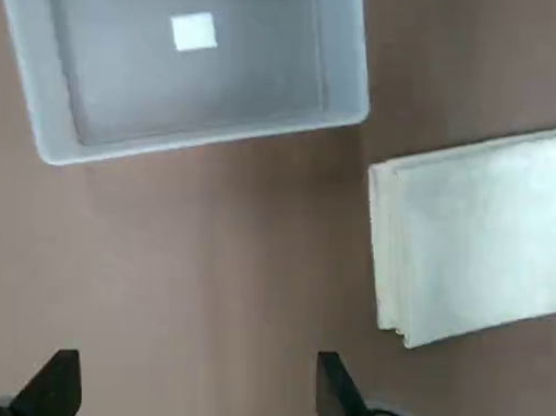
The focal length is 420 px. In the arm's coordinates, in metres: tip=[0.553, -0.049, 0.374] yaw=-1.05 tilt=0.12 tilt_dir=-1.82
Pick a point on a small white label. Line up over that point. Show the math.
Small white label: pixel (193, 31)
Spot straight below the gripper: (194, 200)
Gap right in the image ≈ 0.002 m
Gap up in the image ≈ 0.195 m
Image right, in the arm's axes = (cos(yaw), sin(yaw)) = (cos(-1.05), sin(-1.05)) = (0.498, -0.867)
Image up, in the arm's axes = (-sin(yaw), cos(yaw)) = (0.867, 0.498)
Move = gap right · image right + gap up · image up = 0.002 · (0.498, -0.867) + 0.195 · (0.867, 0.498) = (0.170, 0.095) m
Target = tip + move = (0.553, -0.049) + (0.170, 0.095) = (0.723, 0.046) m
Length of the move = √(0.170² + 0.095²) = 0.195 m
Lined up already (within 0.02 m)? 0.195 ≥ 0.02, so no
